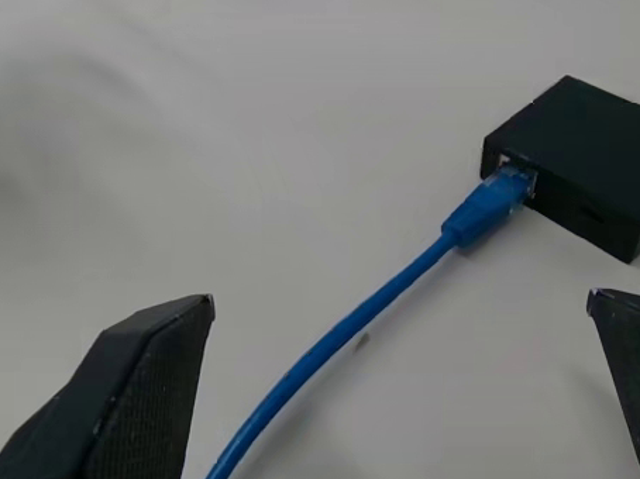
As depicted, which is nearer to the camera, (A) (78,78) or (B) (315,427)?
(B) (315,427)

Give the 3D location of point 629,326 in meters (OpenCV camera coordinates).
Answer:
(0.049, 0.014, 0.086)

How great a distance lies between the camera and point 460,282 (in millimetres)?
162

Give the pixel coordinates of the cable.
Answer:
[367,310]

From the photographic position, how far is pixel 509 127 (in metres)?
0.17

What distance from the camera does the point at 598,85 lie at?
213 millimetres

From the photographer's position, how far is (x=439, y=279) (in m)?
0.16

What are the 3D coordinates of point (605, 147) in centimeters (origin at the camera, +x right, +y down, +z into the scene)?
(8.5, -2.7, 16.2)

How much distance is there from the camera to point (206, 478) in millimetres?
122

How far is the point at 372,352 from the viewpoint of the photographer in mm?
149

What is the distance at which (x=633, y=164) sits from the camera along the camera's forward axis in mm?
156

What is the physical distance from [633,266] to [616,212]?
0.066 ft

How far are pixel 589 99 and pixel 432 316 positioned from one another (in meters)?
0.09

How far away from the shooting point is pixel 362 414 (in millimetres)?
137

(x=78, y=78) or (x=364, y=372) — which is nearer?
(x=364, y=372)

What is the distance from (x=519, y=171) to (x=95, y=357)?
0.444 ft
